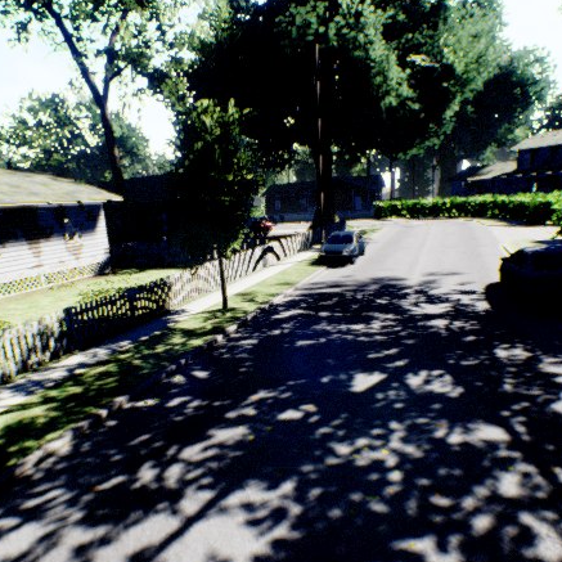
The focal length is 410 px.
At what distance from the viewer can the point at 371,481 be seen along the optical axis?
553 cm

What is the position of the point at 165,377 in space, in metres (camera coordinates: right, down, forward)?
(-2.66, 2.22, 9.18)

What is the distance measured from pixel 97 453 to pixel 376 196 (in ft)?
241

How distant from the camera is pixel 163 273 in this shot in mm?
24017

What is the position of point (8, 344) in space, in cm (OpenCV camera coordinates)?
(-647, 150, 923)

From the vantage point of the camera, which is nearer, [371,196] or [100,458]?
[100,458]

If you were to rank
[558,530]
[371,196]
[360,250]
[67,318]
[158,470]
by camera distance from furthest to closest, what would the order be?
[371,196] > [360,250] > [67,318] > [158,470] > [558,530]

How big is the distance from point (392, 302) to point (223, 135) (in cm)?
793

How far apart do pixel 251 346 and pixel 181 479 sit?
5397mm

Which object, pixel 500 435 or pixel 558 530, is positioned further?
pixel 500 435

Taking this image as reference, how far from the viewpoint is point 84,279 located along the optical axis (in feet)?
77.1

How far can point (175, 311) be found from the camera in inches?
574

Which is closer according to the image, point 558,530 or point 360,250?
point 558,530

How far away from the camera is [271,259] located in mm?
24471

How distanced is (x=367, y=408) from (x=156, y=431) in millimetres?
3756

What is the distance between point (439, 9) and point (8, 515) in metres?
48.3

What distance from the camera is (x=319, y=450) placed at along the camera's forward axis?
6.24 m

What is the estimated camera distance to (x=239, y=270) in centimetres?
2055

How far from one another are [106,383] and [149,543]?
481 centimetres

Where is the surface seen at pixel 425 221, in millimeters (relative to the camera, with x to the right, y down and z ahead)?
(16391, -6708, 49021)

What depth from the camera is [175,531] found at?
4.73 m

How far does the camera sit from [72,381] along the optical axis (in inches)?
351

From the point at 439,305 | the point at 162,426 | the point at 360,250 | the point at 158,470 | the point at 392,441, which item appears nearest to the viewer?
the point at 158,470
